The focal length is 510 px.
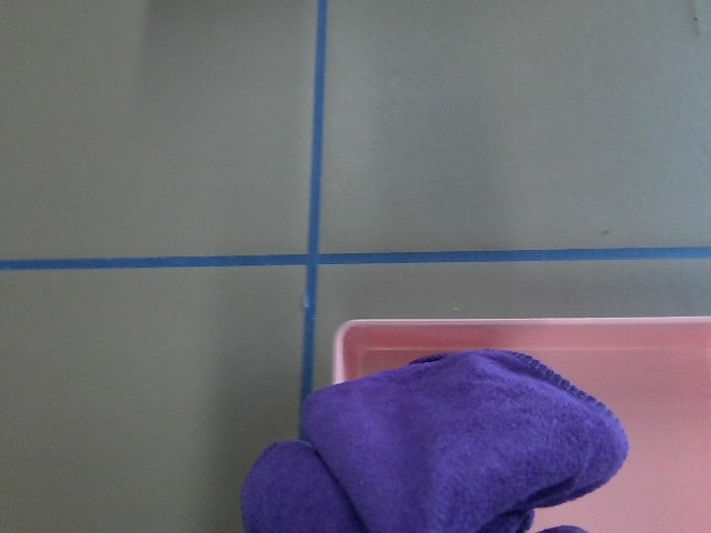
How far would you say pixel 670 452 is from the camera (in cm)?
40.4

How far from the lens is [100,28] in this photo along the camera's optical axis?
0.544 meters

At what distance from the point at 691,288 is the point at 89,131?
1.897 ft

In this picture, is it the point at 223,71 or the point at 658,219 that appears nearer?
the point at 658,219

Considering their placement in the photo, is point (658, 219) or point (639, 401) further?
point (658, 219)

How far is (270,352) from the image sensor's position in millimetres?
446

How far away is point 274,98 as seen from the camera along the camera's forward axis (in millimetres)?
508

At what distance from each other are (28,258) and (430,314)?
14.91 inches

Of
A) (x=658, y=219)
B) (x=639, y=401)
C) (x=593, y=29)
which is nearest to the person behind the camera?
(x=639, y=401)

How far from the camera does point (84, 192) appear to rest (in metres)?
0.496

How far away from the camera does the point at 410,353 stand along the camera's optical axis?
43.5cm

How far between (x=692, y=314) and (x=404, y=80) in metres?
0.332

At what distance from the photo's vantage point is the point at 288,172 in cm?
48.7

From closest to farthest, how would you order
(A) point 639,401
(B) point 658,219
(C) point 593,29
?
(A) point 639,401 → (B) point 658,219 → (C) point 593,29

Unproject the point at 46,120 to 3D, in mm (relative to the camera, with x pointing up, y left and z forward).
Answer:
(147, 315, 520)

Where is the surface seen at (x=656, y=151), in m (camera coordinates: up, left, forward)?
(0.104, -0.273, 0.468)

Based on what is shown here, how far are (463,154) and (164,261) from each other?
29.4cm

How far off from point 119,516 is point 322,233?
0.956ft

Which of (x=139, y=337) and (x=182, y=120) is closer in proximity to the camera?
(x=139, y=337)

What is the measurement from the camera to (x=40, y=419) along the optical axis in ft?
1.456

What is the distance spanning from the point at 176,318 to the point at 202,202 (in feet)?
0.363

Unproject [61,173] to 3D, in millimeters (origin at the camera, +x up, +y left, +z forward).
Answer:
(89, 290, 503)

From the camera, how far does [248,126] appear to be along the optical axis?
50.2cm
